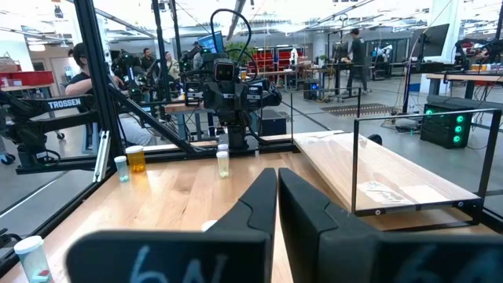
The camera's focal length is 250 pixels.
To line the gripper up with the white cap located at (28,244), it needs to move 295 mm left.
The camera depth at the white cap located at (28,244) is 319 mm.
In the gripper's frame, the white cap located at (28,244)'s up/down displacement from the approach line is 183 mm down.
